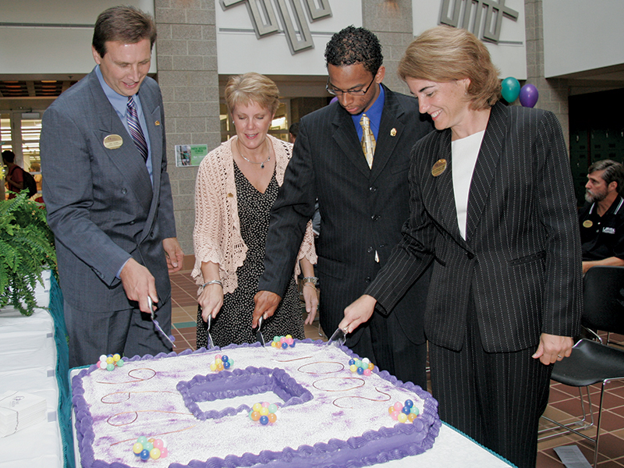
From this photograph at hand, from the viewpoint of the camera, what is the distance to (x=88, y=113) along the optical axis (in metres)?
1.90

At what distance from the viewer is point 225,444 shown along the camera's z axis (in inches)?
45.4

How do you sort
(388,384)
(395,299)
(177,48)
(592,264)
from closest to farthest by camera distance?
(388,384) < (395,299) < (592,264) < (177,48)

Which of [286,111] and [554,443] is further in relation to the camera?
[286,111]

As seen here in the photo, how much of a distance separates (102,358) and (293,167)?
0.95 m

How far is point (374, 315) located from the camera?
201cm

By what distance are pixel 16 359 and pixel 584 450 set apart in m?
2.60

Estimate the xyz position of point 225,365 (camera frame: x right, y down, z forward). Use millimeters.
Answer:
(-241, 367, 1618)

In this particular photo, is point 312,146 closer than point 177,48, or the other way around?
point 312,146

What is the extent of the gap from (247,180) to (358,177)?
544 mm

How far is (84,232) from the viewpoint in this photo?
71.3 inches

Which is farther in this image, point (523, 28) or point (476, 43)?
point (523, 28)

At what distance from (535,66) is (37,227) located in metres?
9.46

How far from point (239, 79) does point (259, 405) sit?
1.42 m

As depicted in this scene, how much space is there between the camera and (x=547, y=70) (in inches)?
391

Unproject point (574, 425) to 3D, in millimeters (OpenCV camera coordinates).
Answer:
(1379, 1008, 3111)

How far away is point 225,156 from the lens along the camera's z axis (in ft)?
7.70

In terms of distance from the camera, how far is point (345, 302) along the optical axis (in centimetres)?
204

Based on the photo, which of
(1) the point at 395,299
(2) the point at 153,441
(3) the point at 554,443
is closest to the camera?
(2) the point at 153,441

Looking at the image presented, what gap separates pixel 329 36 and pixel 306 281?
270 inches

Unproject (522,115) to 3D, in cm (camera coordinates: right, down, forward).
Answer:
(58, -33, 164)

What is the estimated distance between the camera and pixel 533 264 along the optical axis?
162 cm

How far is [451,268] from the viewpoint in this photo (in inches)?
67.2
